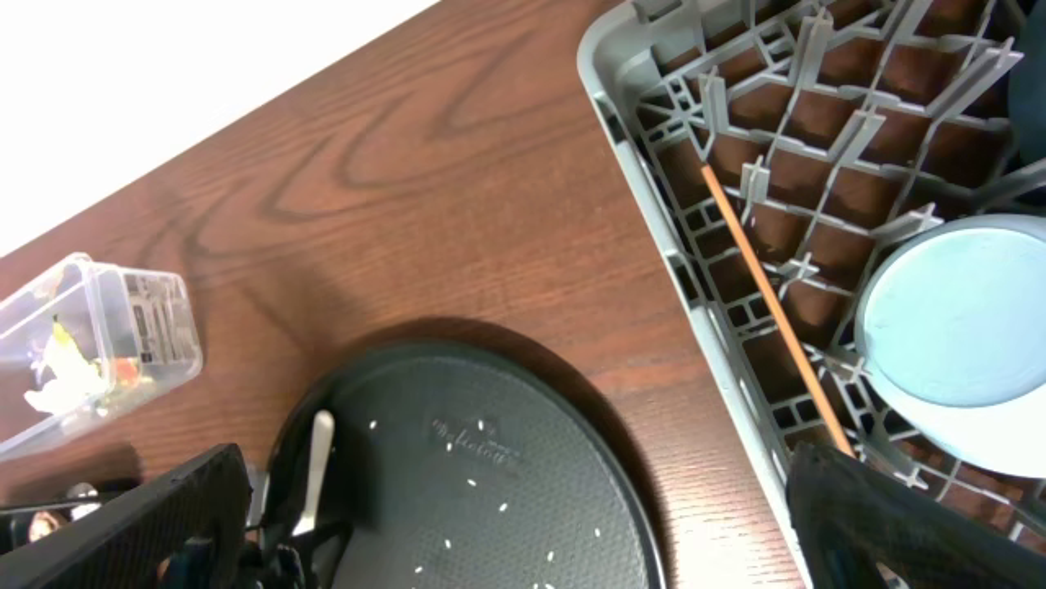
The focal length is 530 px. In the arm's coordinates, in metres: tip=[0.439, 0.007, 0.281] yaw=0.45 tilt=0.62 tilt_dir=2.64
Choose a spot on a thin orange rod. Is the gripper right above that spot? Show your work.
Thin orange rod: pixel (768, 295)
Where the gripper would land: (683, 367)
Error right in the picture ≈ 0.053 m
Error up in the picture ≈ 0.046 m
Picture right, in the arm's axes = (cos(yaw), sin(yaw)) = (cos(0.45), sin(0.45)) = (0.900, 0.435)
Picture up, in the arm's axes = (-sin(yaw), cos(yaw)) = (-0.435, 0.900)
Move = error right × picture right + error up × picture up = 0.053 × (0.900, 0.435) + 0.046 × (-0.435, 0.900) = (0.028, 0.064) m
New position = tip + move = (0.439, 0.007) + (0.028, 0.064) = (0.467, 0.071) m
Distance to move = √(0.028² + 0.064²) = 0.070 m
Lined up (within 0.02 m)? 0.070 ≥ 0.02, so no
